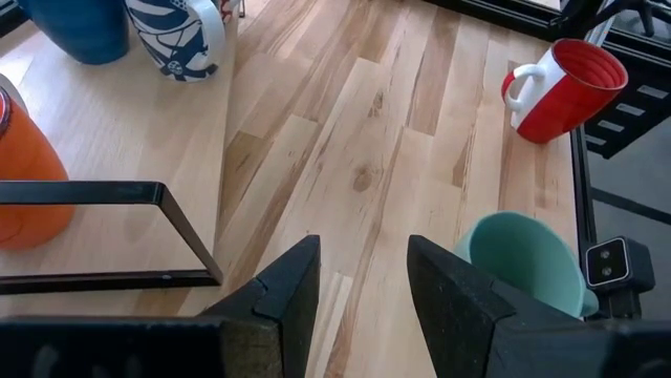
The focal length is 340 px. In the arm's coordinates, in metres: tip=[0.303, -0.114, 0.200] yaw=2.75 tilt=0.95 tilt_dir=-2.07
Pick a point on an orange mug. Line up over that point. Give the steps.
Orange mug: pixel (31, 222)
Where the gripper would land: (312, 353)
Offset right in the picture ≈ -0.204 m
Offset up in the picture ≈ 0.066 m
Picture right, in the arm's axes = (cos(yaw), sin(yaw)) = (cos(2.75), sin(2.75)) = (-0.924, 0.382)
Picture up, in the arm's axes = (-sin(yaw), cos(yaw)) = (-0.382, -0.924)
Move = offset right * picture right + offset up * picture up = -0.204 * (-0.924, 0.382) + 0.066 * (-0.382, -0.924) = (0.163, -0.139) m
Goal = tip + move = (0.303, -0.114) + (0.163, -0.139) = (0.466, -0.253) m
Length of the move = sqrt(0.163^2 + (-0.139)^2) = 0.214 m
Lined up to begin with (within 0.02 m)? 0.214 >= 0.02, so no
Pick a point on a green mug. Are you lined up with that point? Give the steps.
Green mug: pixel (511, 246)
Where the gripper would land: (312, 353)
Offset right in the picture ≈ 0.161 m
Offset up in the picture ≈ 0.077 m
Picture right, in the arm's axes = (cos(yaw), sin(yaw)) = (cos(2.75), sin(2.75)) = (-0.924, 0.382)
Picture up, in the arm's axes = (-sin(yaw), cos(yaw)) = (-0.382, -0.924)
Move = offset right * picture right + offset up * picture up = 0.161 * (-0.924, 0.382) + 0.077 * (-0.382, -0.924) = (-0.178, -0.010) m
Goal = tip + move = (0.303, -0.114) + (-0.178, -0.010) = (0.125, -0.124) m
Length of the move = sqrt((-0.178)^2 + (-0.010)^2) = 0.178 m
Lined up (within 0.02 m)? 0.178 >= 0.02, so no
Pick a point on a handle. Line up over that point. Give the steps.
Handle: pixel (527, 69)
Where the gripper would land: (312, 353)
Offset right in the picture ≈ 0.227 m
Offset up in the picture ≈ 0.287 m
Picture right, in the arm's axes = (cos(yaw), sin(yaw)) = (cos(2.75), sin(2.75)) = (-0.924, 0.382)
Picture up, in the arm's axes = (-sin(yaw), cos(yaw)) = (-0.382, -0.924)
Move = offset right * picture right + offset up * picture up = 0.227 * (-0.924, 0.382) + 0.287 * (-0.382, -0.924) = (-0.319, -0.178) m
Goal = tip + move = (0.303, -0.114) + (-0.319, -0.178) = (-0.016, -0.292) m
Length of the move = sqrt((-0.319)^2 + (-0.178)^2) = 0.365 m
Lined up to begin with (within 0.02 m)? 0.365 >= 0.02, so no
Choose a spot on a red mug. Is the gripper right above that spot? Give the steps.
Red mug: pixel (556, 89)
Where the gripper would land: (312, 353)
Offset right in the picture ≈ 0.256 m
Offset up in the picture ≈ 0.264 m
Picture right, in the arm's axes = (cos(yaw), sin(yaw)) = (cos(2.75), sin(2.75)) = (-0.924, 0.382)
Picture up, in the arm's axes = (-sin(yaw), cos(yaw)) = (-0.382, -0.924)
Move = offset right * picture right + offset up * picture up = 0.256 * (-0.924, 0.382) + 0.264 * (-0.382, -0.924) = (-0.337, -0.146) m
Goal = tip + move = (0.303, -0.114) + (-0.337, -0.146) = (-0.034, -0.260) m
Length of the move = sqrt((-0.337)^2 + (-0.146)^2) = 0.367 m
Lined up (within 0.02 m)? 0.367 >= 0.02, so no
